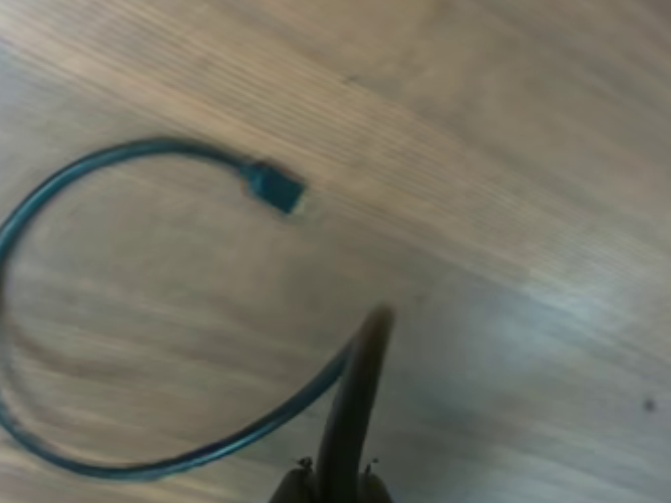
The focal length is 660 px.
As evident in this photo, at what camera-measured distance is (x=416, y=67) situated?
11.17 inches

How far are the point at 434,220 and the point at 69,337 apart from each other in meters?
0.163

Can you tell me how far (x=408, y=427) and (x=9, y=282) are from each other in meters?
0.189

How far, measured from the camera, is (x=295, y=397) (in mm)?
292

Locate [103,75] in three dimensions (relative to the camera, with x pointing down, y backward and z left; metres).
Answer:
(-0.064, -0.241, 0.085)

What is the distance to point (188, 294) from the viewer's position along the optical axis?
26.7cm

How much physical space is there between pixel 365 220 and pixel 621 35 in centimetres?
15.8

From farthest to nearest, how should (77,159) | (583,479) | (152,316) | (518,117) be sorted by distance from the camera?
1. (583,479)
2. (518,117)
3. (152,316)
4. (77,159)

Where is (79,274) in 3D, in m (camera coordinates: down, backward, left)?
(0.009, -0.251, 0.098)

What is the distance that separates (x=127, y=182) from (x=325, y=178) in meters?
0.080

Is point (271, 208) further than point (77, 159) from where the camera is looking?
Yes

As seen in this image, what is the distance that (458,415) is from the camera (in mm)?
326

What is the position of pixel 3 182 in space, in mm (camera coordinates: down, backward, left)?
(-25, -236, 120)

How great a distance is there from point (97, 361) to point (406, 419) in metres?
0.146

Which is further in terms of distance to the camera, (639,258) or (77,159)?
(639,258)

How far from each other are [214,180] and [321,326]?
0.263 feet

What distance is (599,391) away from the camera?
35.7cm

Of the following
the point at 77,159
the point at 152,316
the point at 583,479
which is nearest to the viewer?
the point at 77,159

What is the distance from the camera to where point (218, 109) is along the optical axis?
25.8 cm

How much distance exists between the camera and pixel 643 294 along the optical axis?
1.165 feet

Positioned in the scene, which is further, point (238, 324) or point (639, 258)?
point (639, 258)

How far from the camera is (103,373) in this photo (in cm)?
26.1

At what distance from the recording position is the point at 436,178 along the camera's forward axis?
0.974 ft
